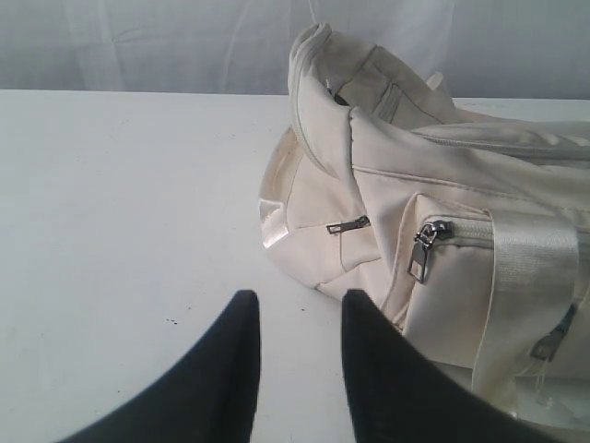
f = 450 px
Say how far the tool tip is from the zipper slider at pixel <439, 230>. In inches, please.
5.0 in
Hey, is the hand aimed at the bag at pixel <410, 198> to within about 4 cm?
No
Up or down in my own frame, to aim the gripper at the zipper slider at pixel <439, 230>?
Down
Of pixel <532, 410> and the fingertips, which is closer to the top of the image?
The fingertips
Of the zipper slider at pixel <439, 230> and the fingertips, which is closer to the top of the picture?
The zipper slider at pixel <439, 230>
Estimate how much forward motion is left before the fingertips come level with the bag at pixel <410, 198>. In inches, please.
5.1 in
